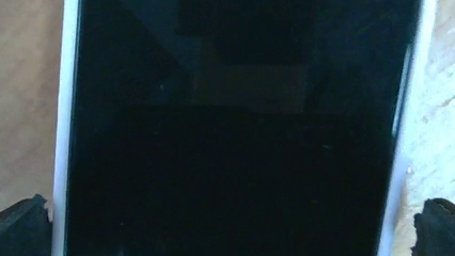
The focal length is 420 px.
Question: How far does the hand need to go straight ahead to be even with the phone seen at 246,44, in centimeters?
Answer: 1.4

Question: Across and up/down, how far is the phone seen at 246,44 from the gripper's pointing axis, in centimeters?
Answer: 0.3 to the right, 3.9 up

